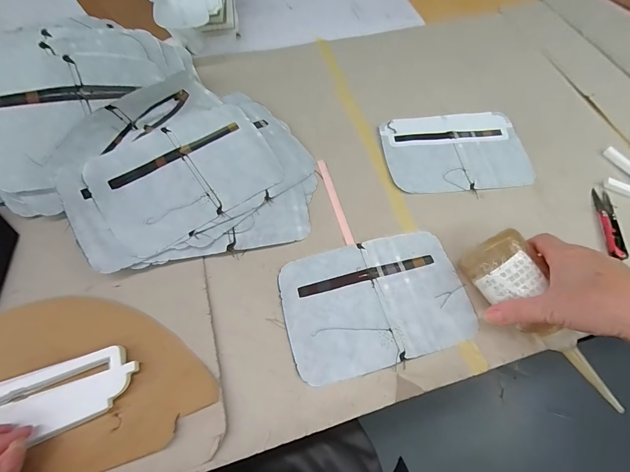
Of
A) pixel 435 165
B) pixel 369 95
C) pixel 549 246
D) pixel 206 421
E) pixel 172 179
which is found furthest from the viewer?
pixel 369 95

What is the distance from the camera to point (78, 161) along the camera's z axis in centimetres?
32.9

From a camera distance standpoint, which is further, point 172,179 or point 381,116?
point 381,116

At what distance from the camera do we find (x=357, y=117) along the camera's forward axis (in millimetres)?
451

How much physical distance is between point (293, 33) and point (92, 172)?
0.433 meters

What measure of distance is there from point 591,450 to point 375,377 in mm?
1065

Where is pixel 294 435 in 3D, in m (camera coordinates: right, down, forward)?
(-0.017, 0.173, 0.267)

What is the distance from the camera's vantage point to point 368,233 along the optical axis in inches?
14.47

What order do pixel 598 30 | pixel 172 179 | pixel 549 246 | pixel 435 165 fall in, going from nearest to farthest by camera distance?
1. pixel 549 246
2. pixel 172 179
3. pixel 435 165
4. pixel 598 30

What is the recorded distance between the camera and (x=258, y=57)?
0.510m

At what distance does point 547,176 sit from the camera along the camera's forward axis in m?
0.423

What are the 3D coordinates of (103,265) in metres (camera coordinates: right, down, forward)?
(-0.212, 0.030, 0.309)

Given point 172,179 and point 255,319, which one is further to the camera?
point 172,179

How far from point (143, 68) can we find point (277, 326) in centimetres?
34.4

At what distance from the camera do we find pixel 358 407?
0.279 m

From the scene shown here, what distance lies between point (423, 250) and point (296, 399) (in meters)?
0.211

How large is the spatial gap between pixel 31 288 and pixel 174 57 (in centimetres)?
31.7

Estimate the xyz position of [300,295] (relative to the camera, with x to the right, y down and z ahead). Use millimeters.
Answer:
(-16, 64, 328)

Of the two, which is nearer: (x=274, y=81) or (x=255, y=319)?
(x=255, y=319)

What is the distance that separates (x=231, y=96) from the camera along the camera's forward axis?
41.1 centimetres

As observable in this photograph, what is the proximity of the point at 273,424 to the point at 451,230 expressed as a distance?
0.940 feet

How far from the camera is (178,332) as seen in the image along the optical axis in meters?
0.305

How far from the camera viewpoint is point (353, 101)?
1.517ft
